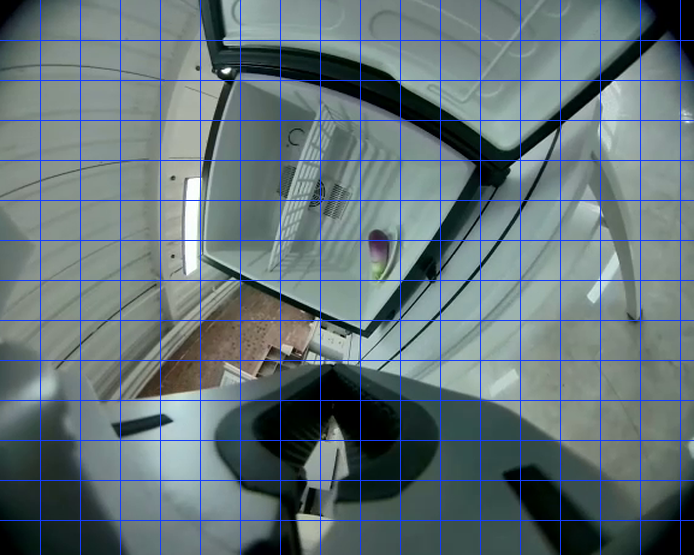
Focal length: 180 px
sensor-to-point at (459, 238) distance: 0.29 m
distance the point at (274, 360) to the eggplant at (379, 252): 3.11 m
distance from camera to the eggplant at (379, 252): 0.42 m
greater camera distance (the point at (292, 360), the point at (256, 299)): The point at (256, 299)
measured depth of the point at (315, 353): 2.91 m
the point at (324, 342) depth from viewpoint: 2.93 m
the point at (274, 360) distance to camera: 2.82 m
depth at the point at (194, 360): 2.16 m
